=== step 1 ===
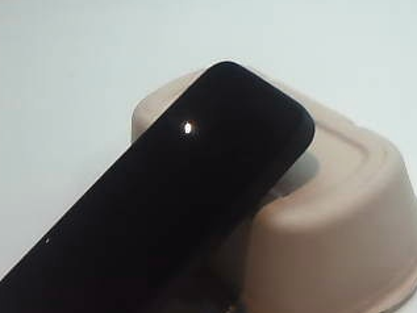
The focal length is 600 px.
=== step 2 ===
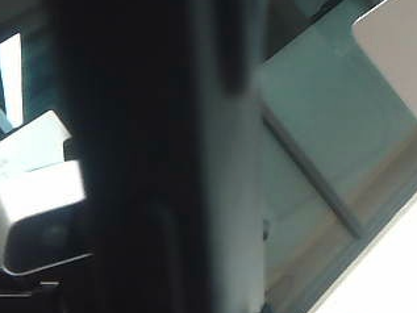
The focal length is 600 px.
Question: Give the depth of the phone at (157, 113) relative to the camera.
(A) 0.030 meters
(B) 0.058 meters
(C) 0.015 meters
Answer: (B)

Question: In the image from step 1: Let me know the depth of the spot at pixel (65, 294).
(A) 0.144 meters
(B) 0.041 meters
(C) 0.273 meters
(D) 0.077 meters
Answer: (C)

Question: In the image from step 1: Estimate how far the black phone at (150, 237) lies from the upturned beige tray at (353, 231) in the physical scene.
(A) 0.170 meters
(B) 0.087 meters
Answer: (B)

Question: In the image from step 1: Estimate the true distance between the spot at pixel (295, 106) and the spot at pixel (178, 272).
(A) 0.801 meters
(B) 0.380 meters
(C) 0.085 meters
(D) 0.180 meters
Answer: (C)

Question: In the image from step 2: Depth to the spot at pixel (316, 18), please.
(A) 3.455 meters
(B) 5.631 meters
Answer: (A)

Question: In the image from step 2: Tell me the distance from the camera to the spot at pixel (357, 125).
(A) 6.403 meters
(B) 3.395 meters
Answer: (B)

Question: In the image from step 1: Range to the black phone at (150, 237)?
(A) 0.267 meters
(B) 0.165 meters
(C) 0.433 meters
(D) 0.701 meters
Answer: (A)

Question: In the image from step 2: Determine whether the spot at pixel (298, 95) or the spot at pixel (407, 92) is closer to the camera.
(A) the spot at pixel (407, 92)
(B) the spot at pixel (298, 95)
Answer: (A)

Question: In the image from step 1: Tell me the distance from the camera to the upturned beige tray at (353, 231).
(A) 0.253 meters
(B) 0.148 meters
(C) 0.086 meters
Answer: (A)

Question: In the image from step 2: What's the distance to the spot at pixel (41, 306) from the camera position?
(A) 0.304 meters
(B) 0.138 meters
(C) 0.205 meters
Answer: (A)

